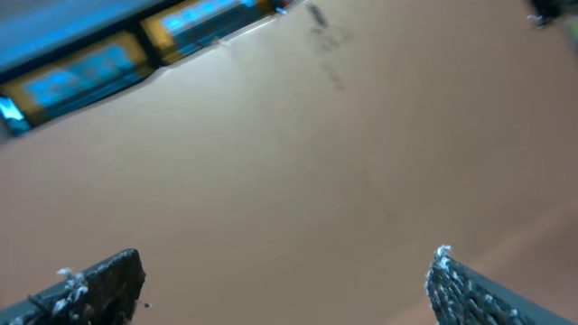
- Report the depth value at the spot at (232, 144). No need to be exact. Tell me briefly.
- Depth: 0.68 m.
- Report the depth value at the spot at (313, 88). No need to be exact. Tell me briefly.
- Depth: 0.71 m.
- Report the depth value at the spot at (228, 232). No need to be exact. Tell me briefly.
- Depth: 0.65 m.
